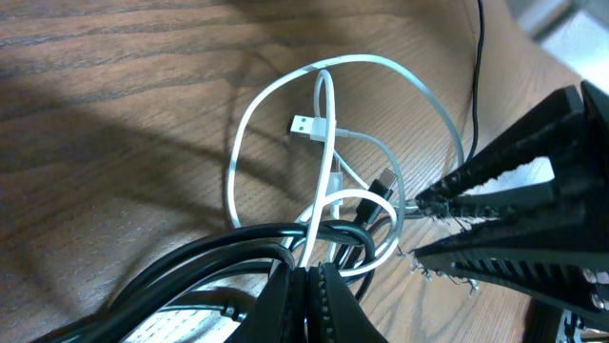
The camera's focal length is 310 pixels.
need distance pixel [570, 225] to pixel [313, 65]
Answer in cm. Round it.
16
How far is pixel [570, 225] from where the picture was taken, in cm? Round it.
9
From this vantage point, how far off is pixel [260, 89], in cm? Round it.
18
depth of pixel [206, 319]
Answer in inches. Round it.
6
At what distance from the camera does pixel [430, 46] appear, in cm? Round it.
30
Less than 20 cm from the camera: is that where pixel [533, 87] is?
no
